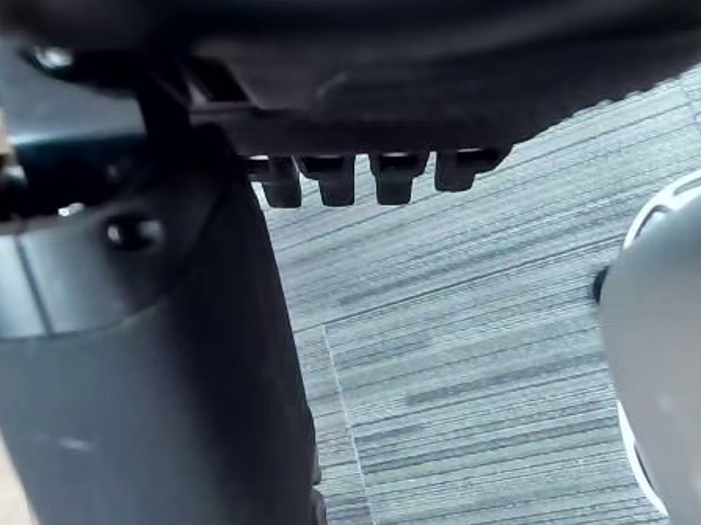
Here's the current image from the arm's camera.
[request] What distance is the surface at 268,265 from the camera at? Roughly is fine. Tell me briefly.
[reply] 0.07 m.
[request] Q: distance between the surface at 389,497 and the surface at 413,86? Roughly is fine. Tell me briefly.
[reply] Around 0.63 m, point to point.
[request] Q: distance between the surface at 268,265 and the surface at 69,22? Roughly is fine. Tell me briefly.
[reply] Just about 0.04 m.
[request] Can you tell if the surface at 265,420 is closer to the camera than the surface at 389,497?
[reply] Yes.
